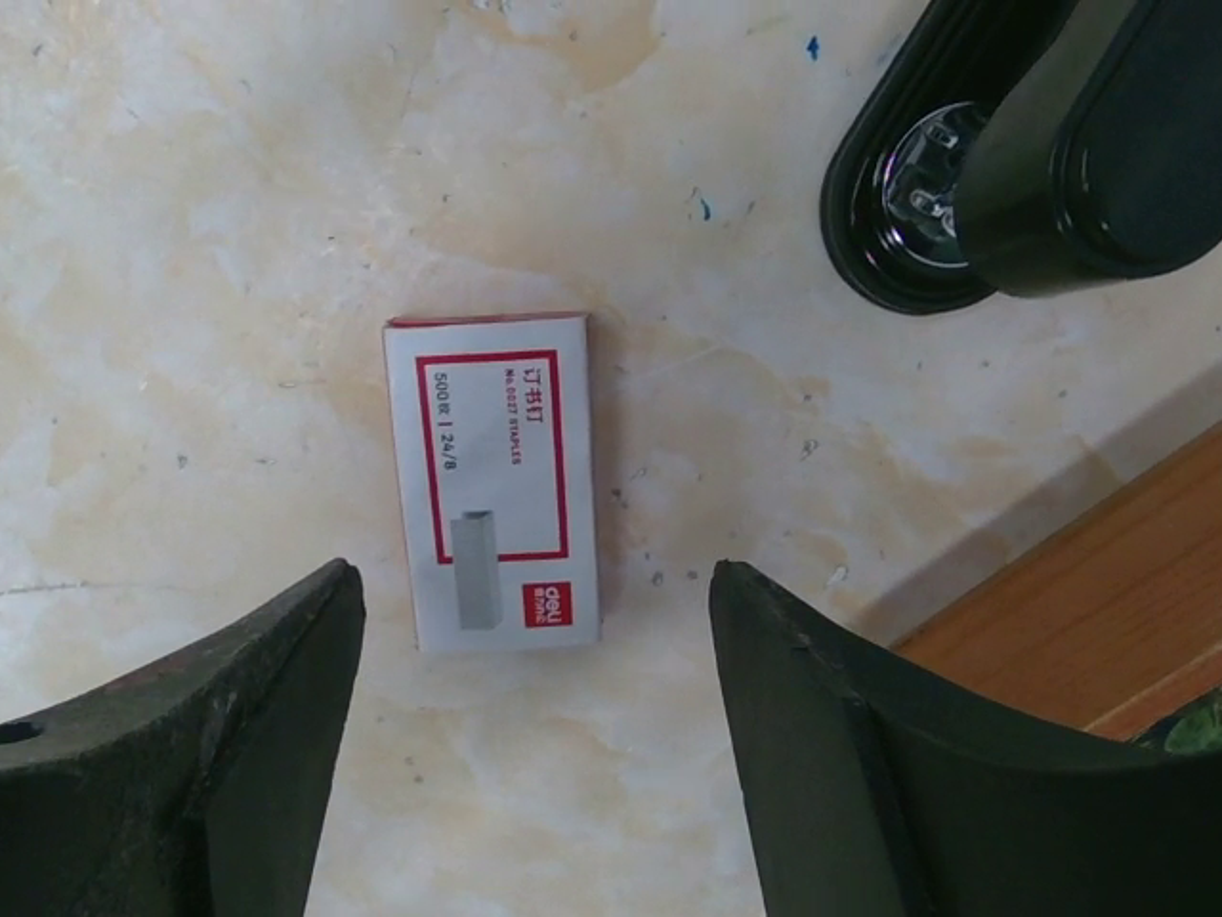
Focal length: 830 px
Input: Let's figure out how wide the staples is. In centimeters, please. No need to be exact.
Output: 4 centimetres.
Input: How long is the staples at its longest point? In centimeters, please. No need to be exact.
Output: 7 centimetres.
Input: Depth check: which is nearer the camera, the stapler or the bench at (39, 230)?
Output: The stapler.
